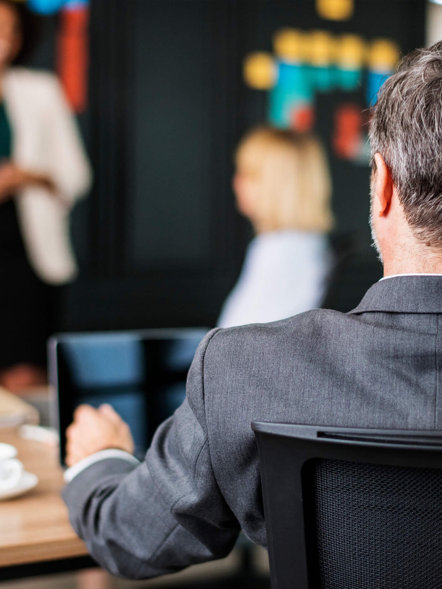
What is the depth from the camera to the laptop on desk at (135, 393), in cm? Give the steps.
Edge pixels: (49, 341), (201, 340)
True size across the line of sight ≈ 26.8 cm
Size in the image = sqrt((201 - 49)^2 + (341 - 340)^2) = 152 px
Focal length ≈ 800 px
Depth = focal length * true size / size in the image = 800 * 26.8 / 152 = 141.1 cm
